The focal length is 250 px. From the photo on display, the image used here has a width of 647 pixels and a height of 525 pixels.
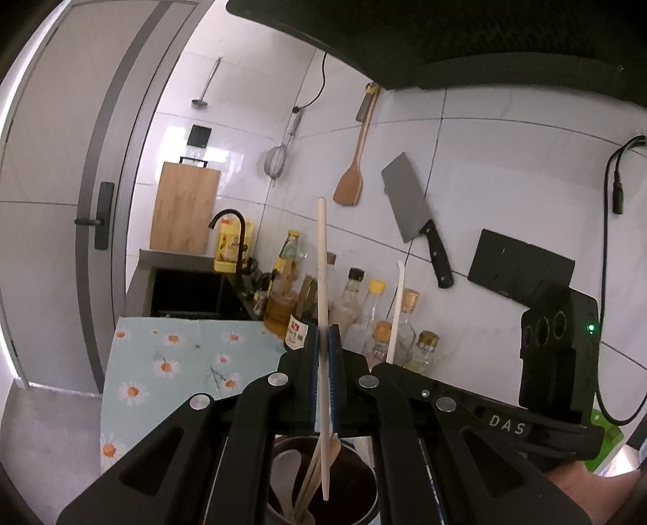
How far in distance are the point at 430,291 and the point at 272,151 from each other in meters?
0.821

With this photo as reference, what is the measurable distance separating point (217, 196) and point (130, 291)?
0.543 meters

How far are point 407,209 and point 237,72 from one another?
38.02 inches

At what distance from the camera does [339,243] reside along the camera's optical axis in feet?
2.126

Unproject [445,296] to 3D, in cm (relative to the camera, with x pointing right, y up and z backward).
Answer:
(21.1, -4.6, -40.0)

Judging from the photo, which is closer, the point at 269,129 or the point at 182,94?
the point at 182,94

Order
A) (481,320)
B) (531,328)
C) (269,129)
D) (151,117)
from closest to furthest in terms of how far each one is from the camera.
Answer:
1. (531,328)
2. (481,320)
3. (151,117)
4. (269,129)

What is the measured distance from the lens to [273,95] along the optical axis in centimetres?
91.4

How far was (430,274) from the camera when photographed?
430 millimetres

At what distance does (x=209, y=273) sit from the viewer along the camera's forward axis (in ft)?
3.158

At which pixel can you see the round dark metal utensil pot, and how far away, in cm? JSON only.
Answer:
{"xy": [359, 481], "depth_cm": 16.4}

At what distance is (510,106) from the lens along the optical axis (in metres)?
0.283

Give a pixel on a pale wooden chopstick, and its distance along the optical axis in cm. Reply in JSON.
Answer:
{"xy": [322, 259], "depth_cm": 13.4}

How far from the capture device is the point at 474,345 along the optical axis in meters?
0.345

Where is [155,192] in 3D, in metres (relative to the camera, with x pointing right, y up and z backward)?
(-0.685, 0.314, -0.803)

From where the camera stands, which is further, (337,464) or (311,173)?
(311,173)

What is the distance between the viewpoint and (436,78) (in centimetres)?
37.3

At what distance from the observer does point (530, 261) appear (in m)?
0.277

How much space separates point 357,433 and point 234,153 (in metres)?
1.094
